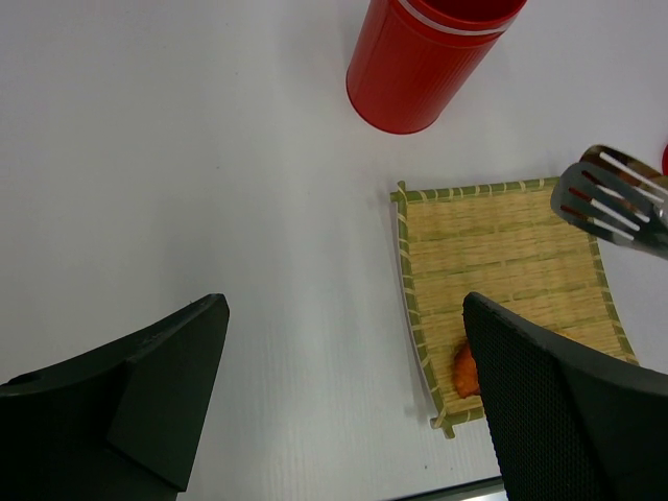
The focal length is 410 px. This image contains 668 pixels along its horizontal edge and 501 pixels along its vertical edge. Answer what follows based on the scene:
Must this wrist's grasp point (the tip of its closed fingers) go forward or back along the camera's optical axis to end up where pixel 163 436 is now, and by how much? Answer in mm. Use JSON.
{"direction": "back", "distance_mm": 50}

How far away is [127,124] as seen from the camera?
0.37m

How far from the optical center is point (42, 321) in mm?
321

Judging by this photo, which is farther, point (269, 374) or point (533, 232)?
point (533, 232)

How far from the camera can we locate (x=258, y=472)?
32.5 cm

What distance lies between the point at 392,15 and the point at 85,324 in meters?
0.33

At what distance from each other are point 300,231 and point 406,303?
0.381ft

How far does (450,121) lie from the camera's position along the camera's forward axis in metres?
0.42

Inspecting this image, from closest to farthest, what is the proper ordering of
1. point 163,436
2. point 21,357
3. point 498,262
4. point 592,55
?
1. point 163,436
2. point 21,357
3. point 498,262
4. point 592,55

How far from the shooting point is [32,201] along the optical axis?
33.9 centimetres

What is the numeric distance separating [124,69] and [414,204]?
0.978 feet

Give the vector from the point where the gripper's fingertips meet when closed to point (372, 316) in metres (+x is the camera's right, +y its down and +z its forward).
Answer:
(0.028, 0.040, 0.217)

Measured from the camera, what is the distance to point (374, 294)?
371 mm

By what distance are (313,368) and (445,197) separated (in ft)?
0.66

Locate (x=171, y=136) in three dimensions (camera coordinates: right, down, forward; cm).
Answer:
(-15.3, -10.5, 37.0)

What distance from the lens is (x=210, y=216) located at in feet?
1.19

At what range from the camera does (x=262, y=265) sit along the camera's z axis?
1.180 ft

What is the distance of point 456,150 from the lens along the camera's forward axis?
417 mm

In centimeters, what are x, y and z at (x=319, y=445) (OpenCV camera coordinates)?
(-1.6, 16.1, 33.7)

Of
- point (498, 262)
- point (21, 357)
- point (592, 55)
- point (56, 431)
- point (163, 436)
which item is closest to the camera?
point (56, 431)

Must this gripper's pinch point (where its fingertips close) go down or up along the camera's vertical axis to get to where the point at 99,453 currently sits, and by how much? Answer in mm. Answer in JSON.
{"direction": "down", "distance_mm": 18}

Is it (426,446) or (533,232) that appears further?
(533,232)

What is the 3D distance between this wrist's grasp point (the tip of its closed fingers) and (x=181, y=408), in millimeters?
64

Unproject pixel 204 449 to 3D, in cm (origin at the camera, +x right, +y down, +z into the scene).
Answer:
(-10.8, 15.8, 32.2)

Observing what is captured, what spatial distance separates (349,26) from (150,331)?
0.41m

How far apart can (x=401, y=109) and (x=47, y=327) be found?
349 millimetres
